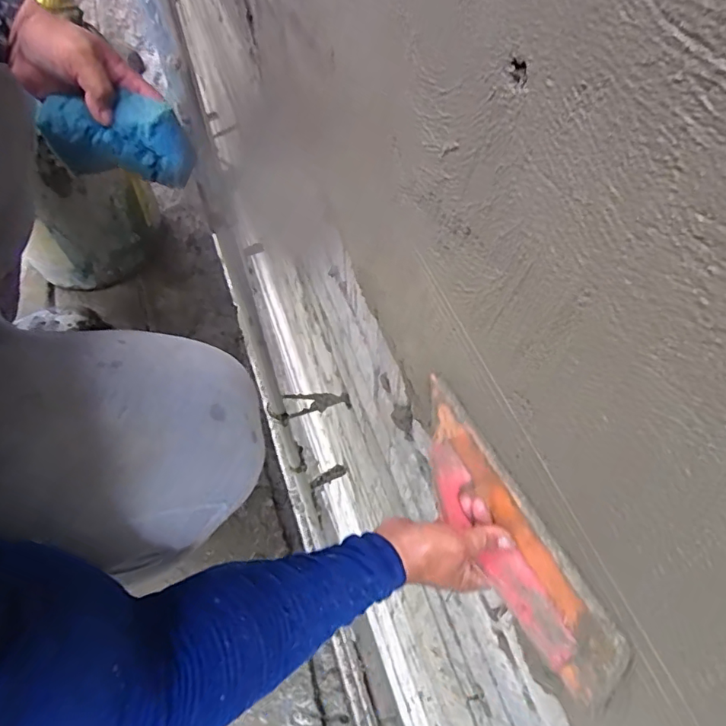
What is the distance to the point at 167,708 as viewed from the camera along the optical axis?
32.9cm

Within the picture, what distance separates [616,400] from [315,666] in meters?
0.48

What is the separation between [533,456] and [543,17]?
1.080ft

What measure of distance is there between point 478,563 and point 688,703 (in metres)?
0.20

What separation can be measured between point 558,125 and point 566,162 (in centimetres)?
2.2

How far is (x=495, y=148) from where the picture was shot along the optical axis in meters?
0.38

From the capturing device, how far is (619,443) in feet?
1.10

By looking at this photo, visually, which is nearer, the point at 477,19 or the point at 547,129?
the point at 547,129

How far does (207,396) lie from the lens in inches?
15.76

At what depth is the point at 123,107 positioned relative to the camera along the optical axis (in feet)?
1.61

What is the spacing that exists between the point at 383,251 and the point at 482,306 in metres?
0.32

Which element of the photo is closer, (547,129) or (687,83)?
(687,83)

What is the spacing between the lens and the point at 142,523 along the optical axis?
37.1 centimetres

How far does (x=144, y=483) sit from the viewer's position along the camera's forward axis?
14.50 inches

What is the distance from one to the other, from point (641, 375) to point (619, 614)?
20.8 centimetres

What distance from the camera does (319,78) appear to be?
2.555 ft

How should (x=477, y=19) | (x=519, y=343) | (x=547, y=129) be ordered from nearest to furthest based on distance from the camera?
(x=547, y=129) < (x=477, y=19) < (x=519, y=343)

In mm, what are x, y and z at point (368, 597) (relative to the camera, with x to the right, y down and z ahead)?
(5, 212, 466)

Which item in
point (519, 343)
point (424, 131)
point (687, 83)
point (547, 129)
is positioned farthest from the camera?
point (424, 131)

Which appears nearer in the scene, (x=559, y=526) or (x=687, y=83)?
(x=687, y=83)

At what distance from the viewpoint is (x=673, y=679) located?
35.0 cm

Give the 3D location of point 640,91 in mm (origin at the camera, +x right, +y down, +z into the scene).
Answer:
(130, -127, 242)

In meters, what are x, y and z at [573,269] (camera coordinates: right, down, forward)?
(0.133, -0.059, 0.328)
